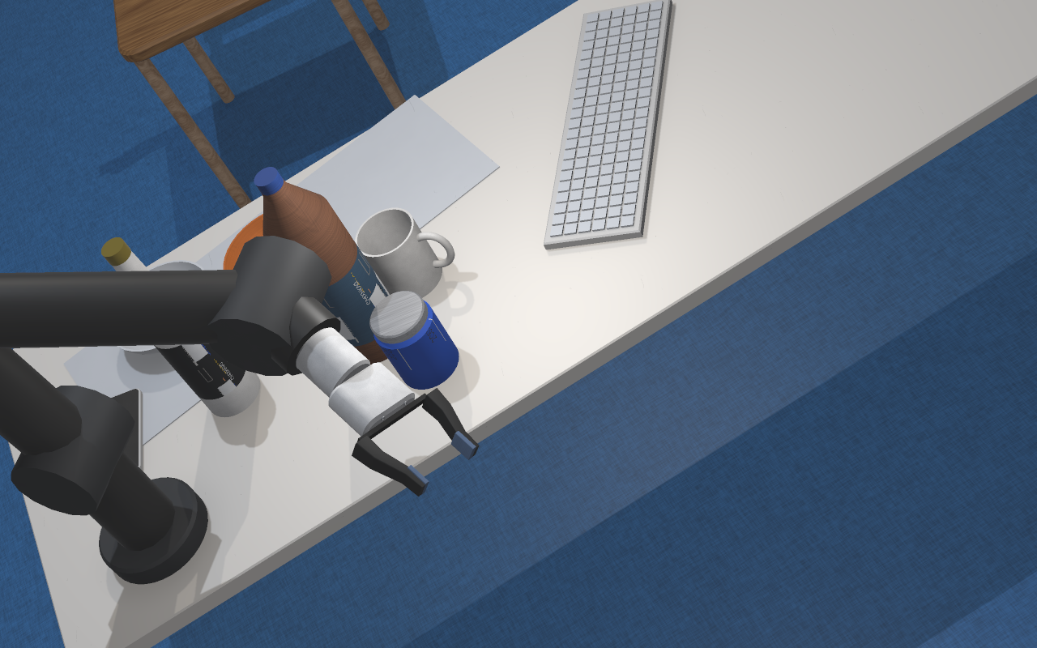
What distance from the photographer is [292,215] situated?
1.90 metres

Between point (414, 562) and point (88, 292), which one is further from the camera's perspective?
point (414, 562)

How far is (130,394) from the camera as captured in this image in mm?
2197

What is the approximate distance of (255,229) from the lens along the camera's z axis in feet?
7.50

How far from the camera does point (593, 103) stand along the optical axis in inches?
87.08

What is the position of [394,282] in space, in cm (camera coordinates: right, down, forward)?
(-15.8, -5.3, 209.8)

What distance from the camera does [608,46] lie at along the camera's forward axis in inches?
89.63

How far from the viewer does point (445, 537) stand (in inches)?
104.51

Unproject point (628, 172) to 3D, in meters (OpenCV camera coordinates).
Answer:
(0.142, -0.196, 2.111)

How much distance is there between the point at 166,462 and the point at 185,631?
71.3 centimetres

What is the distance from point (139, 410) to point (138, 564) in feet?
0.90

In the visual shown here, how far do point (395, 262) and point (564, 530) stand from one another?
68.8 cm

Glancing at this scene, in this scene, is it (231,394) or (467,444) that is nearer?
(467,444)

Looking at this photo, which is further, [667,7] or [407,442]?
[667,7]

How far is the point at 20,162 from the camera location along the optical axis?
3757 millimetres

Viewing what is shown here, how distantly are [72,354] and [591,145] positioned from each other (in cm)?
79.0

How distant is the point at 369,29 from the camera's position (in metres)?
3.59
